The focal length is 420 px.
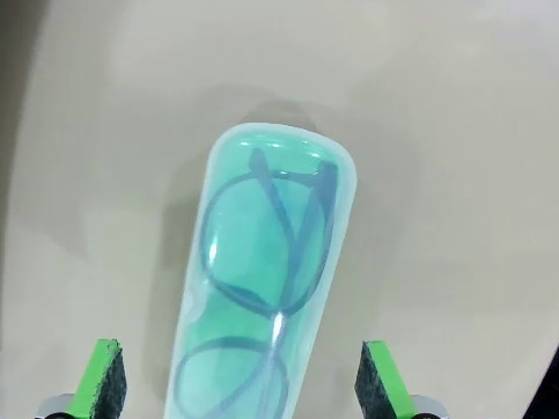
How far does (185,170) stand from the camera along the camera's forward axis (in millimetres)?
182

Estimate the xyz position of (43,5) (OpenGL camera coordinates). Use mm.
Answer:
(-110, 100, -160)

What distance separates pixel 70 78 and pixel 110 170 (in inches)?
1.90

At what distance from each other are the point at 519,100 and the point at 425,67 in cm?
5.9

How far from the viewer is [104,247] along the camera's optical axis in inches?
7.20

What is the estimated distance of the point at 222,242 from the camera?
168 millimetres

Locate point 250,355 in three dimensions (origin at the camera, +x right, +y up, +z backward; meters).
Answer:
(-0.012, -0.064, -0.175)

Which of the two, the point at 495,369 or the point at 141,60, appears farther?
the point at 495,369

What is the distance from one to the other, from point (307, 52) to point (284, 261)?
0.09 meters

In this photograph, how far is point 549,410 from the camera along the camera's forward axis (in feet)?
3.43

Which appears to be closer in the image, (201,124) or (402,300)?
(201,124)

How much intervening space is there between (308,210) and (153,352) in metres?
0.11

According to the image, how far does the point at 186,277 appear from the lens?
0.18 meters

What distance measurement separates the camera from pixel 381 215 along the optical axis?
0.640 feet

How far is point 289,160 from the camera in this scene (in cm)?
16.7

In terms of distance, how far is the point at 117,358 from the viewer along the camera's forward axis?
118 mm

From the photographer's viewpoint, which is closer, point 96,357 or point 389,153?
point 96,357

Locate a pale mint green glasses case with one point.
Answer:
(259, 298)
